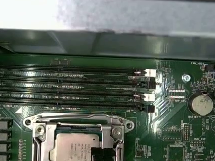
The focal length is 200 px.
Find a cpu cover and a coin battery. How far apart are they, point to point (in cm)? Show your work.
Cpu cover: pixel (43, 150), depth: about 17.8 cm
Coin battery: pixel (201, 104), depth: about 18.1 cm
Difference across the image: about 14.9 cm
Depth difference = 18.1 - 17.8 = 0.3 cm
Total distance = sqrt(difference across the image^2 + depth difference^2) = sqrt(14.9^2 + 0.3^2) = 14.9 cm
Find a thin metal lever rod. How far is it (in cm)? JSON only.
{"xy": [79, 117], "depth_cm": 18.2}
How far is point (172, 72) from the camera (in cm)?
18.7
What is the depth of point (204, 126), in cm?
18.7
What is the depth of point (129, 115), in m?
0.186
